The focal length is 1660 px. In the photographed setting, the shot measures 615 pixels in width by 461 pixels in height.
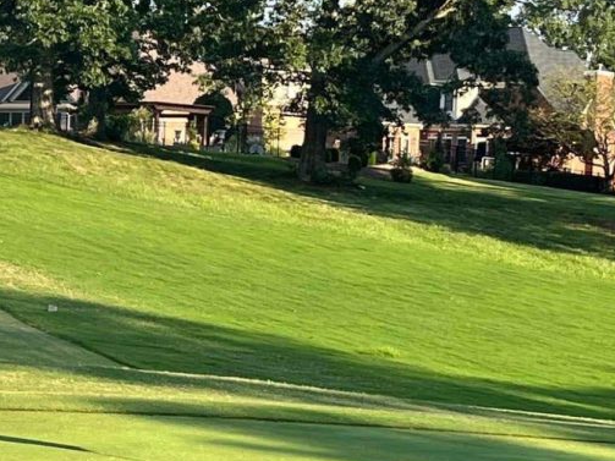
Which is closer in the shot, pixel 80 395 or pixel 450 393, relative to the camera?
pixel 80 395

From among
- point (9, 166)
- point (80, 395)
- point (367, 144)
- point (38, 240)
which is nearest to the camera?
point (80, 395)

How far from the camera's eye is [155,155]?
70.1 meters

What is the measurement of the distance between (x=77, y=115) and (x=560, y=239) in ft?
88.6

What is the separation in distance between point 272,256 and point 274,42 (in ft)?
58.9

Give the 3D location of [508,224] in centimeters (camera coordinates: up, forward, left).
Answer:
(20, 6349, -751)

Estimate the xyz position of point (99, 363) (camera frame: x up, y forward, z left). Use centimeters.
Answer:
(-232, 2881, 363)

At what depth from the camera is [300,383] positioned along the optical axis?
92.2 feet

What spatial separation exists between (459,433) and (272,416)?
216cm

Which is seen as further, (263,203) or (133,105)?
(133,105)

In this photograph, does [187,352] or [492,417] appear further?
[187,352]

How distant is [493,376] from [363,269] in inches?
559

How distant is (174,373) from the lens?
85.2ft

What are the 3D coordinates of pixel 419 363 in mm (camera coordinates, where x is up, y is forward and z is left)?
(-2735, 34248, -2300)

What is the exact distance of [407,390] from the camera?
1166 inches

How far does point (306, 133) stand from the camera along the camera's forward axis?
69914 millimetres

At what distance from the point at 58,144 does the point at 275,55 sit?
9.69m

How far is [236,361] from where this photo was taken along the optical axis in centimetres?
3083

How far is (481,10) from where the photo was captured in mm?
66525

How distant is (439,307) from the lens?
43.0 metres

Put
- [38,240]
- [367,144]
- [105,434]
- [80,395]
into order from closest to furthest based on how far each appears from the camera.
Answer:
[105,434] < [80,395] < [38,240] < [367,144]

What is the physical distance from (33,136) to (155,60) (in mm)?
6042

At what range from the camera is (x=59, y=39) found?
63.5m
